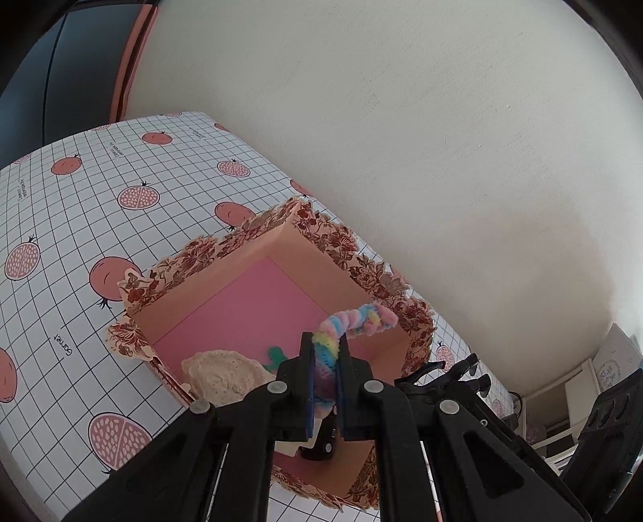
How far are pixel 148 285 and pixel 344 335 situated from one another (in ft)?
0.437

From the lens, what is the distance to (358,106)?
44.3 cm

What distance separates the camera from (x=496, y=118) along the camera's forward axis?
1.048 feet

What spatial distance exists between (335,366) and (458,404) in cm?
5.1

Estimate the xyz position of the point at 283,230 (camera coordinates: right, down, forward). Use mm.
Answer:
(-48, -59, 315)

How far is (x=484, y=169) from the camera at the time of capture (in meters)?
0.386

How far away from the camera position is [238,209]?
1.263ft

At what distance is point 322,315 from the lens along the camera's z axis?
0.341 m

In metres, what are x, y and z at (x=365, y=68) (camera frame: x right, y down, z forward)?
(0.097, -0.453, 0.387)

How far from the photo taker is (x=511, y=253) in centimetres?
43.0

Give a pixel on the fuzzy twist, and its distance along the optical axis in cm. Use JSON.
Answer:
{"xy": [354, 321], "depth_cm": 12.3}

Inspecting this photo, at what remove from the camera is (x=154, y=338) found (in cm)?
19.6

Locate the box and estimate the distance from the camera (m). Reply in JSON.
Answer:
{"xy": [225, 257], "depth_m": 0.229}

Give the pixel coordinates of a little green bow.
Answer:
[277, 355]

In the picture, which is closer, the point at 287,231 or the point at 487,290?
the point at 287,231

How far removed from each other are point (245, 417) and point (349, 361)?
47 mm

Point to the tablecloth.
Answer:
(80, 225)

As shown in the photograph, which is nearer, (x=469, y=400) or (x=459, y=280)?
(x=469, y=400)

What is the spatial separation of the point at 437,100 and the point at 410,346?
46.5 cm

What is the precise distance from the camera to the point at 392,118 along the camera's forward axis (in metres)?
0.426

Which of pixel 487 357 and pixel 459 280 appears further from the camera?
pixel 487 357
